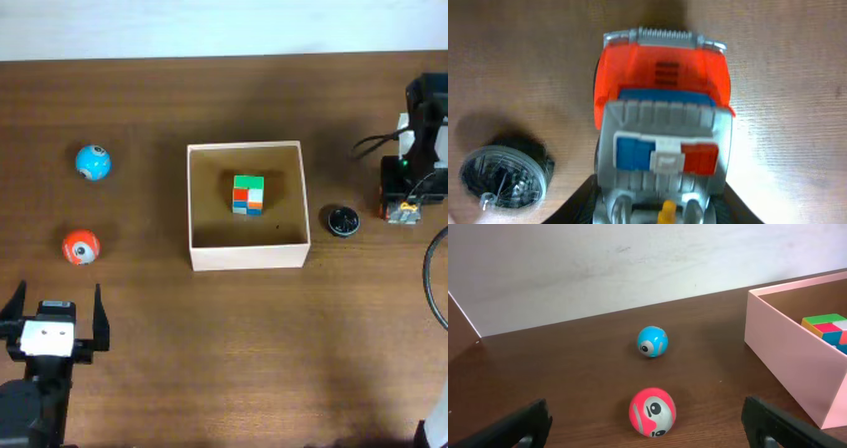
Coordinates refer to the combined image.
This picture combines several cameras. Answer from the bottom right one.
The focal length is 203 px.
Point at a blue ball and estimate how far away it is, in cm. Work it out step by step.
Location: (653, 341)
Edge pixels: (653, 326), (653, 357)
Size in the image = 357 - 326 = 31 px
Physical size ≈ 5.8 cm
Depth = focal length * physical size / size in the image = 203 * 5.8 / 31 = 38.0 cm
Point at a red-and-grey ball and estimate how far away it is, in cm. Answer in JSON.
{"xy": [653, 412], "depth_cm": 22.7}
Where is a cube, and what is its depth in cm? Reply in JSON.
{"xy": [828, 328], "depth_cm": 29.6}
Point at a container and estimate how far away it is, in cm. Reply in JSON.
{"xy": [791, 367], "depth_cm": 26.0}
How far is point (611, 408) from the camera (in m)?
0.309
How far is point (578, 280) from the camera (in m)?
0.579
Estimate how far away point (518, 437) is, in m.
0.073
